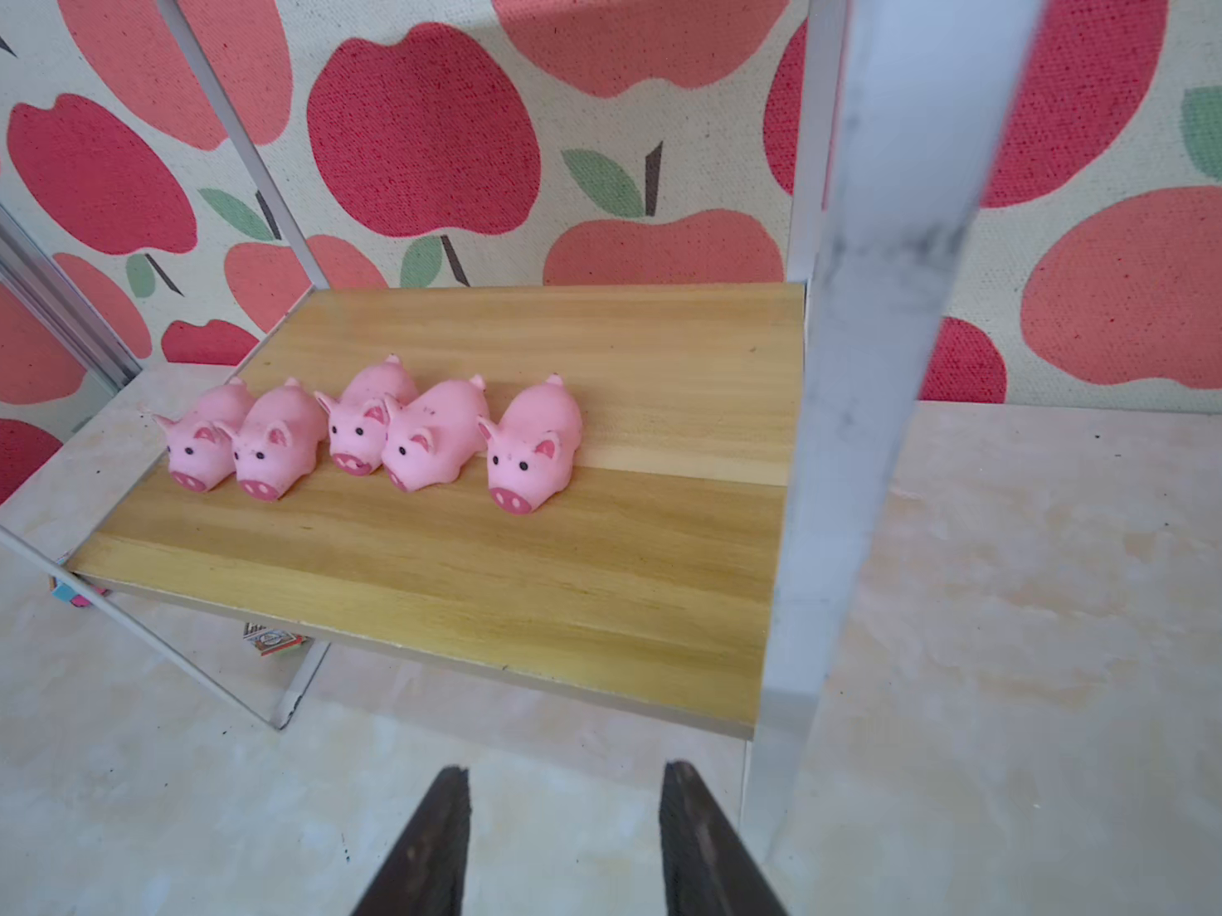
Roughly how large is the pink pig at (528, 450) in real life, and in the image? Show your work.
True size ≈ 3.8 cm
Opposite edges: (489, 475), (581, 417)
Apparent size = √((581 − 489)² + (475 − 417)²) = 109 px
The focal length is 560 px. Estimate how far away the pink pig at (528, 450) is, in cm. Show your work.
Distance = focal length × true size / apparent size = 560 × 3.8 / 109 = 19.5 cm
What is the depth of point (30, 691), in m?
0.40
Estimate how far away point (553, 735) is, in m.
0.31
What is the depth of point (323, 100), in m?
0.41
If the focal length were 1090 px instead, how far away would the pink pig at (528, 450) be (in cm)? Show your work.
Distance = focal length × true size / apparent size = 1090 × 3.8 / 109 = 38.0 cm
